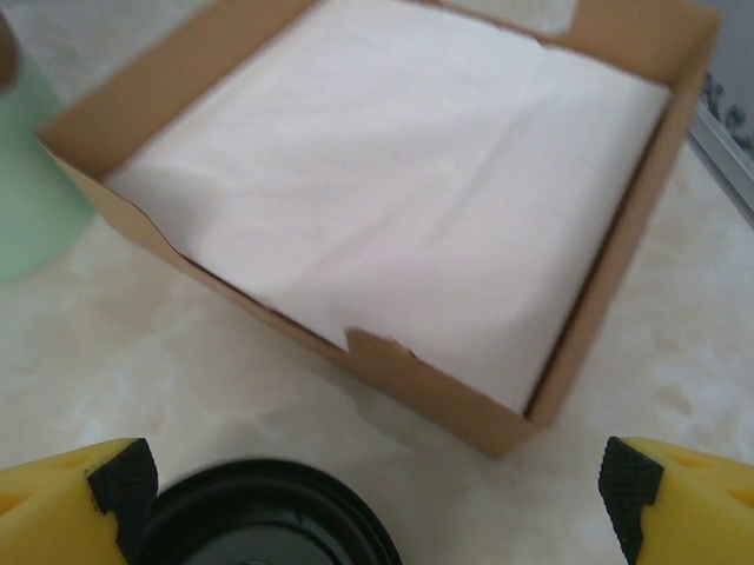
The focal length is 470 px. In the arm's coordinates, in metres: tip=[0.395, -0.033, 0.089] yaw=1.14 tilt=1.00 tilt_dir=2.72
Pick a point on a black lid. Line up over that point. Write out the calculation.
Black lid: pixel (265, 518)
Where the gripper would land: (384, 506)
Error right in the picture ≈ -0.035 m
Error up in the picture ≈ -0.005 m
Picture right, in the arm's axes = (cos(yaw), sin(yaw)) = (cos(1.14), sin(1.14)) = (0.418, 0.909)
Picture up, in the arm's axes = (-sin(yaw), cos(yaw)) = (-0.909, 0.418)
Move = error right · picture right + error up · picture up = -0.035 · (0.418, 0.909) + (-0.005) · (-0.909, 0.418) = (-0.010, -0.034) m
Goal = tip + move = (0.395, -0.033) + (-0.010, -0.034) = (0.385, -0.067) m
Distance to move = √((-0.010)² + (-0.034)²) = 0.035 m
Lined up before the move (within 0.02 m)? 0.035 ≥ 0.02, so no
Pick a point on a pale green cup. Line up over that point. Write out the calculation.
Pale green cup: pixel (30, 165)
Where the gripper would land: (384, 506)
Error right in the picture ≈ -0.139 m
Error up in the picture ≈ 0.120 m
Picture right, in the arm's axes = (cos(yaw), sin(yaw)) = (cos(1.14), sin(1.14)) = (0.418, 0.909)
Picture up, in the arm's axes = (-sin(yaw), cos(yaw)) = (-0.909, 0.418)
Move = error right · picture right + error up · picture up = -0.139 · (0.418, 0.909) + 0.120 · (-0.909, 0.418) = (-0.167, -0.076) m
Goal = tip + move = (0.395, -0.033) + (-0.167, -0.076) = (0.228, -0.109) m
Distance to move = √((-0.167)² + (-0.076)²) = 0.183 m
Lined up before the move (within 0.02 m)? 0.183 ≥ 0.02, so no
